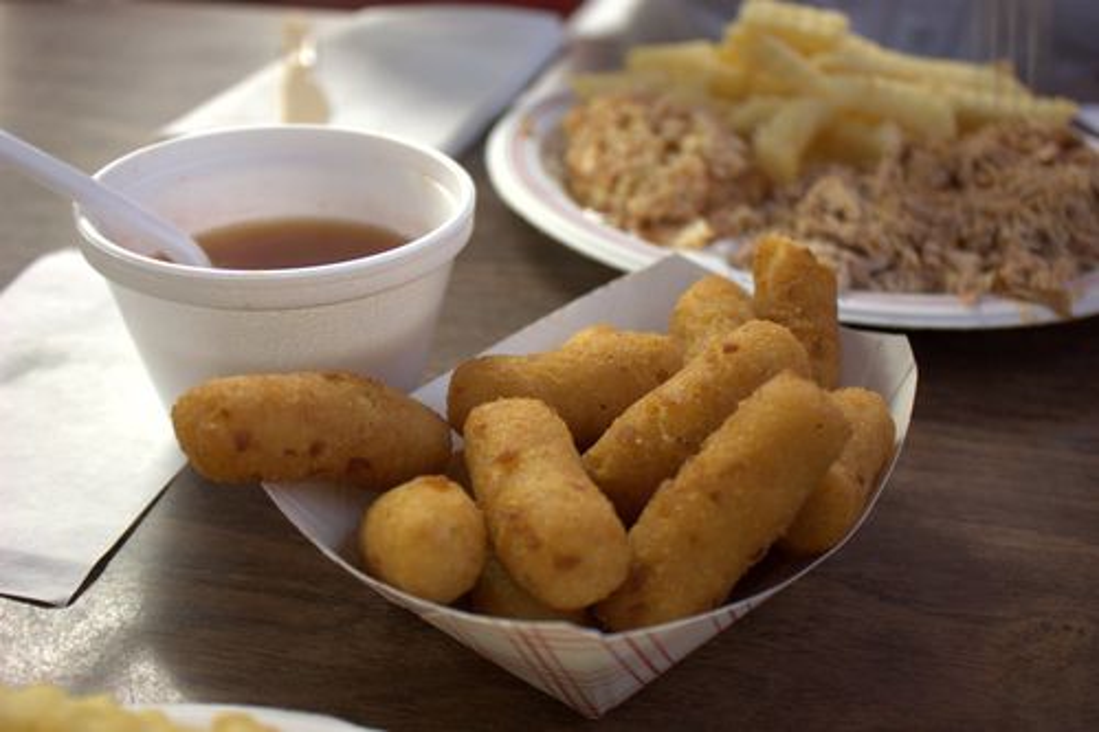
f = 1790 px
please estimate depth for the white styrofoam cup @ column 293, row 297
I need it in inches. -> 18.7
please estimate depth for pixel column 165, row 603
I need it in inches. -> 18.4
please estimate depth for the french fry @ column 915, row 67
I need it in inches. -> 29.9
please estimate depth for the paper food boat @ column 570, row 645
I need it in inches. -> 15.7
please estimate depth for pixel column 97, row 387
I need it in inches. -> 22.2
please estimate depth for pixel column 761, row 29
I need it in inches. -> 28.9
